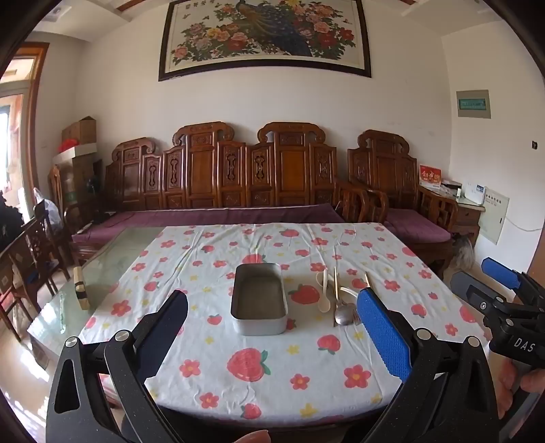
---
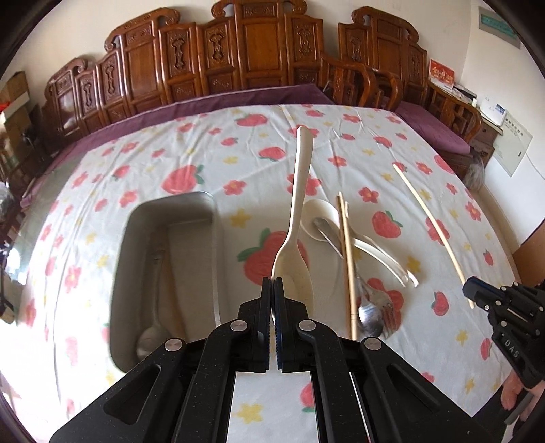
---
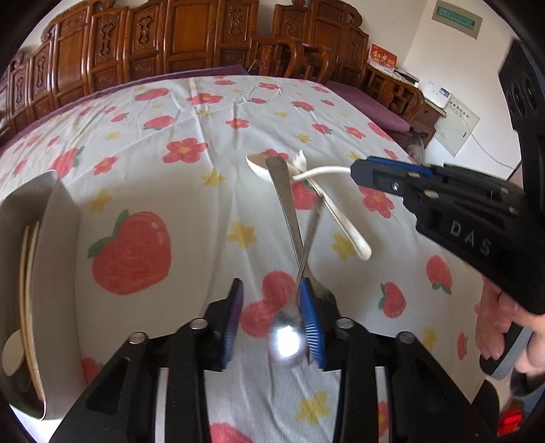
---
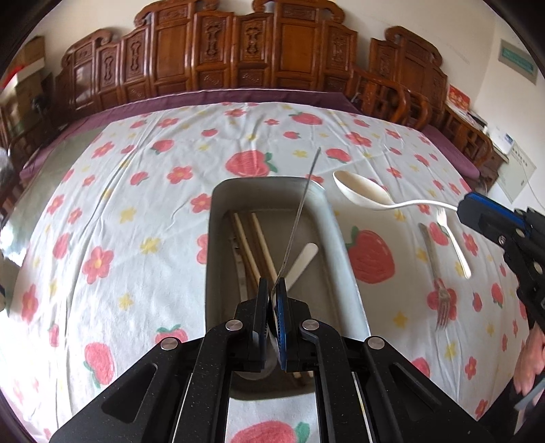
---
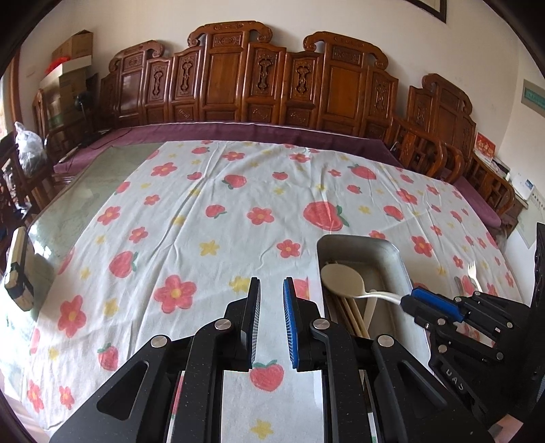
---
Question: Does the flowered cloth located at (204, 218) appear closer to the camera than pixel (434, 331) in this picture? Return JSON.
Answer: {"estimate": false}

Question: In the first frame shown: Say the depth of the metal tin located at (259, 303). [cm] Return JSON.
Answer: {"estimate_cm": 50.5}

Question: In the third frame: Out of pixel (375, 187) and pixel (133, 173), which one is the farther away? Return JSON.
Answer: {"estimate": "pixel (133, 173)"}

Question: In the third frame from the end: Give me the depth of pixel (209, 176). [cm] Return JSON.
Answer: {"estimate_cm": 20.4}

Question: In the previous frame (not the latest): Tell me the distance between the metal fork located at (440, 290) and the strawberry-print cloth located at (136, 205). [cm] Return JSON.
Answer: {"estimate_cm": 45.2}

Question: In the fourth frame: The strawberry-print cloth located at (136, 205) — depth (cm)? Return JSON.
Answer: {"estimate_cm": 26.0}

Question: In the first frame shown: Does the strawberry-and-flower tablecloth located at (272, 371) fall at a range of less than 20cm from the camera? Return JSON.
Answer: {"estimate": false}

